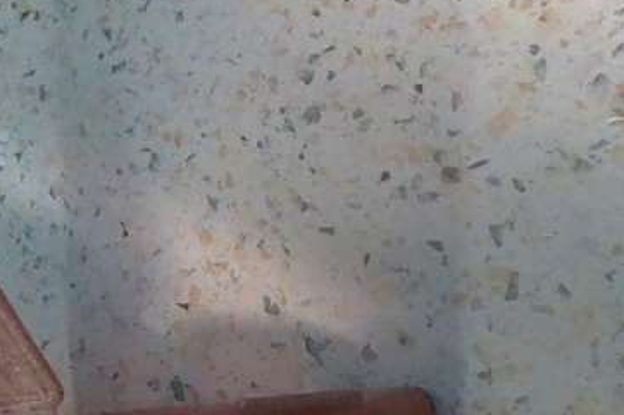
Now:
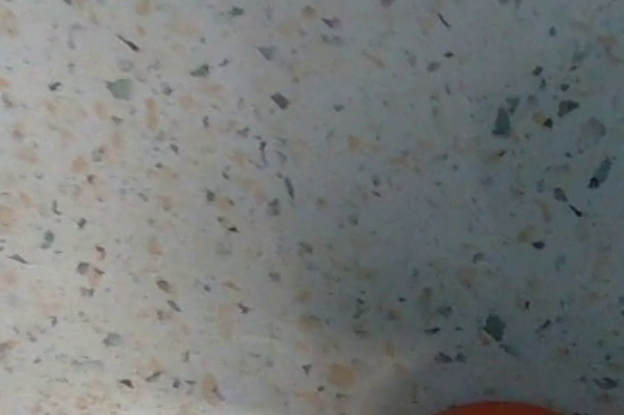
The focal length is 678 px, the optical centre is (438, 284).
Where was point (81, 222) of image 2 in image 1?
out of view
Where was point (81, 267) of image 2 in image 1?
out of view
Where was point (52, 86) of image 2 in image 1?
out of view
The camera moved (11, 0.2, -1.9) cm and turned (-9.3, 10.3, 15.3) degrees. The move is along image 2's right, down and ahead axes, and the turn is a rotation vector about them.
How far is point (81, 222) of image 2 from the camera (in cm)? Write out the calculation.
Same point in image 1: out of view, so can't triangulate
Depth ≈ 11.5 cm
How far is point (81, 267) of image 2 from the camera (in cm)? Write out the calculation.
Same point in image 1: out of view, so can't triangulate
Depth ≈ 11.7 cm
